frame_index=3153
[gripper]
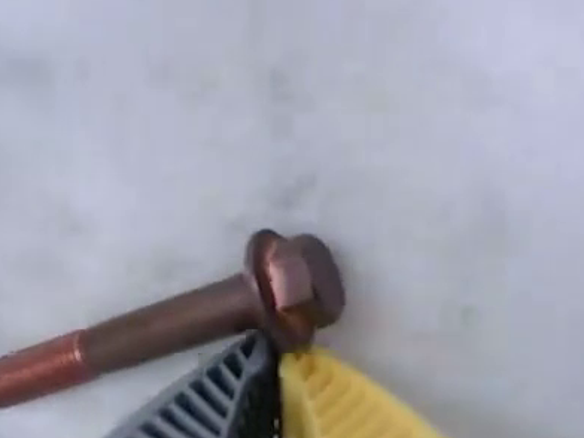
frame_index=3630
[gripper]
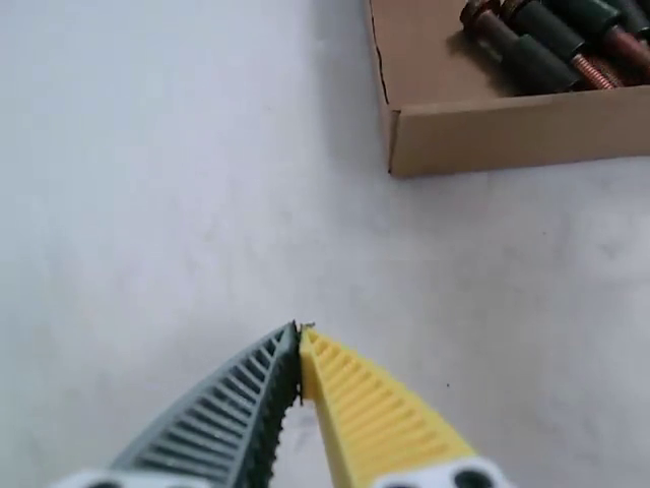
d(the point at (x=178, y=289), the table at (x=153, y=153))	2.8 in
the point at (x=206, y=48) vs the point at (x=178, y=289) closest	The point at (x=178, y=289)
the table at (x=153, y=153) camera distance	8.6 in
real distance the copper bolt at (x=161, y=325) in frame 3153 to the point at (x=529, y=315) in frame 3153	2.7 in
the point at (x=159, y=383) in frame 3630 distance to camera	6.8 in
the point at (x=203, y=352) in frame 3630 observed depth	6.9 in
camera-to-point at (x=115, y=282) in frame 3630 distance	7.5 in
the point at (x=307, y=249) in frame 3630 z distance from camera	7.5 in
